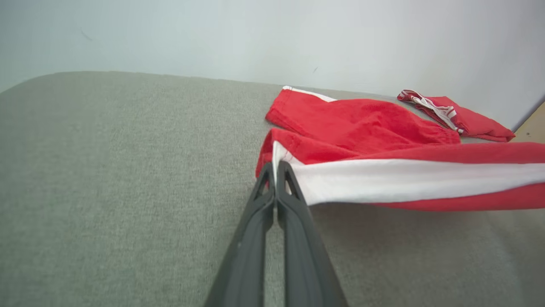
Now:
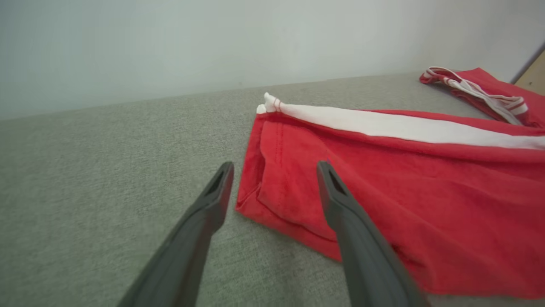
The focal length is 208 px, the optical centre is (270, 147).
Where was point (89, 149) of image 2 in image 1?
[200, 88]
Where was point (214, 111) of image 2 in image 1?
[258, 87]
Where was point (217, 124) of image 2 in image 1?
[260, 91]
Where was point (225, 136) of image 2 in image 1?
[263, 95]
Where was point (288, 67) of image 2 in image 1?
[309, 81]
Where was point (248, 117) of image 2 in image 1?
[276, 91]
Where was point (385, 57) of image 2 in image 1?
[387, 85]
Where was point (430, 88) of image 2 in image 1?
[403, 103]
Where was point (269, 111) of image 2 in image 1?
[288, 87]
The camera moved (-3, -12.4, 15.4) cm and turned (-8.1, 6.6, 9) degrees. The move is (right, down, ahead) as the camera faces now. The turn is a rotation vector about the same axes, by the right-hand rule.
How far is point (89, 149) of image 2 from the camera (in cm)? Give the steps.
Same point in image 1: (200, 88)
Lens distortion: too large to triangulate
Depth by eye ≈ 16.0 cm
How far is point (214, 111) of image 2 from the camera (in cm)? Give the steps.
Same point in image 1: (258, 87)
Lens distortion: small
Without the rotation = (258, 87) rotated by (8.1, -6.6, -9) degrees = (220, 57)
Parallax in y = 57 - 111 = -54 px
Pixels from centre = 57 - 147 = -90 px
Depth = (focal length * move down - pixels from centre * move ahead) / parallax = (208 * (-12.4) - (-90) * 15.4) / (-54) = (-2579.2 - (-1386)) / (-54) = -1193.2 / (-54) = 22.1 cm
